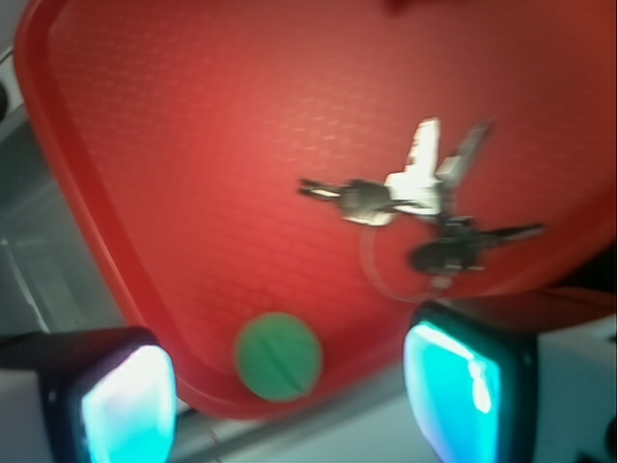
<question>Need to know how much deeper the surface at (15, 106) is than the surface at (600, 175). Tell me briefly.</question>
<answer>Something like 3.2 centimeters.</answer>
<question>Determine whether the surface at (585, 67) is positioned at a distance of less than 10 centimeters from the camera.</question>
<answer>no</answer>
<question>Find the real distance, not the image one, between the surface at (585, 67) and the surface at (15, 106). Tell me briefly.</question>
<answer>Roughly 36.3 centimeters.</answer>
